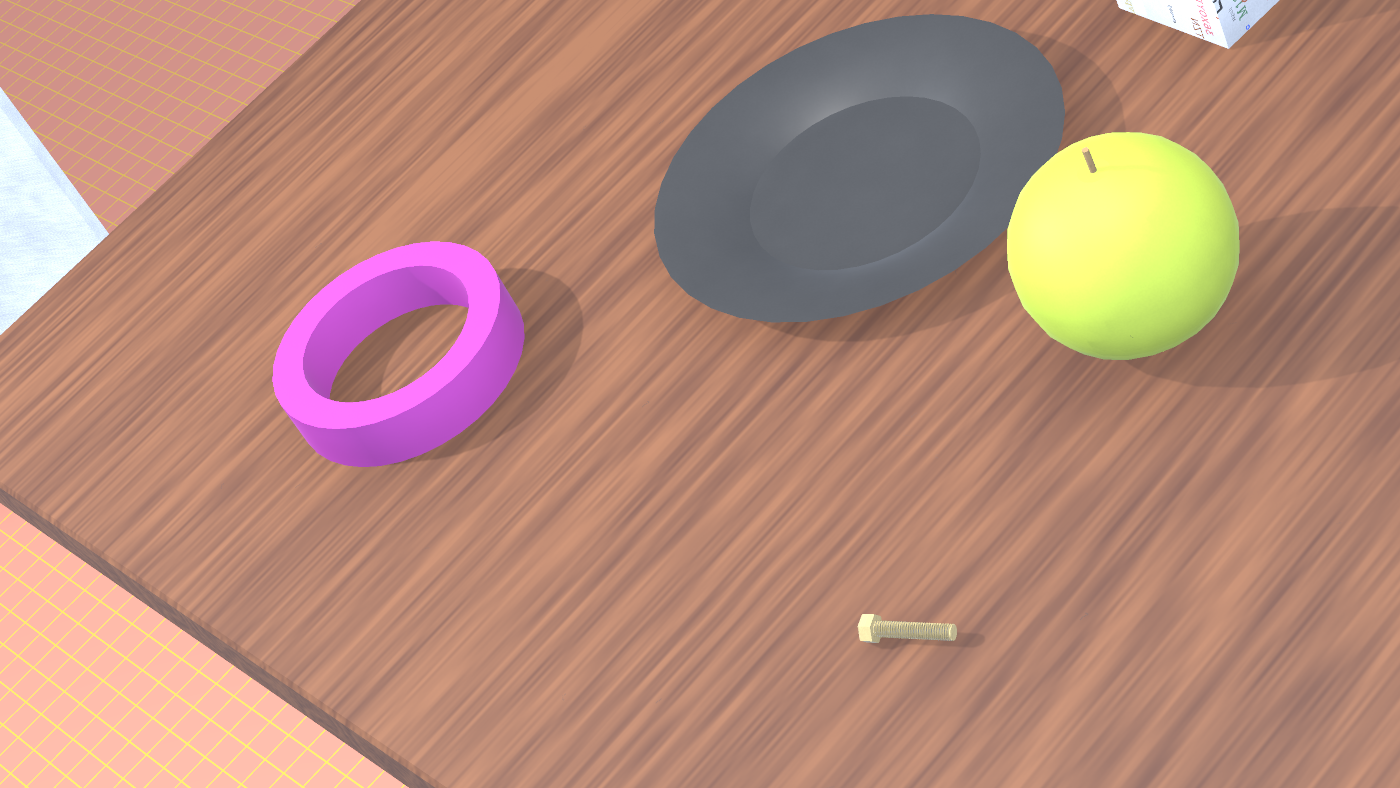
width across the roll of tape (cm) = 10
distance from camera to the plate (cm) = 111
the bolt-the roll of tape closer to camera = bolt
